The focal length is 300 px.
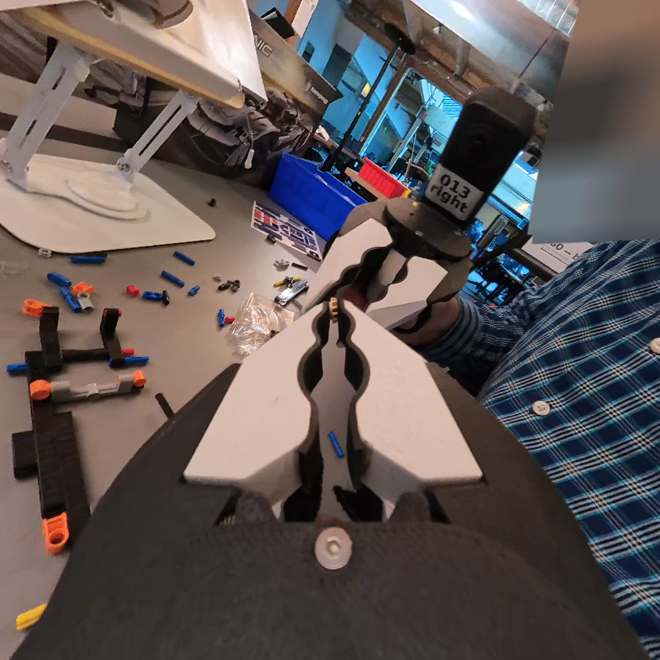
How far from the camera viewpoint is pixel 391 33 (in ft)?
10.175

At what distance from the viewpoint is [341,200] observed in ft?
2.218

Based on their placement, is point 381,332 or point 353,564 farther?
point 381,332

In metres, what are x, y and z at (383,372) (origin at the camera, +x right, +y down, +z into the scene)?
(0.016, 0.013, 0.091)

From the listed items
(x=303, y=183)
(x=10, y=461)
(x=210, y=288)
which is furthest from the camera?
(x=303, y=183)

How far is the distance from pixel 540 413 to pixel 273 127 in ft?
2.333

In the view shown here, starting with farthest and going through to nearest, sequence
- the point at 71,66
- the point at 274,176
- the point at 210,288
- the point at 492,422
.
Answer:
the point at 274,176 → the point at 210,288 → the point at 71,66 → the point at 492,422

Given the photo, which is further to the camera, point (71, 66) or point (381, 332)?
point (71, 66)

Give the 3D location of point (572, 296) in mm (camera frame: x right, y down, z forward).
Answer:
(241, -33, 299)

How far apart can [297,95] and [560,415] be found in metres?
0.735

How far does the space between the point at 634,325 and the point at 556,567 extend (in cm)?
25.3

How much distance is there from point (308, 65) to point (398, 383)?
0.759 meters

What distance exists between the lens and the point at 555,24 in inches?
109.31

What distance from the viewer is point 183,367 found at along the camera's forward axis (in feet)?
0.816

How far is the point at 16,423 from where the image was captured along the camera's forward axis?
165mm

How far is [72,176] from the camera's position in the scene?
0.345 meters

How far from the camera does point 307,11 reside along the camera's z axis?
369.7 centimetres

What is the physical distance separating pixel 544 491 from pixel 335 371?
30.2cm

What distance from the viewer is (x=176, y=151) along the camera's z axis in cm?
55.4

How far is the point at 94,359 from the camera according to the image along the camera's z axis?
213 millimetres

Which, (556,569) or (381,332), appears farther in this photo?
(381,332)

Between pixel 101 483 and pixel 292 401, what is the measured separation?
0.508 feet

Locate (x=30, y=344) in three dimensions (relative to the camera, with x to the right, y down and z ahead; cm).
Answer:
(-19.3, 1.0, 20.0)
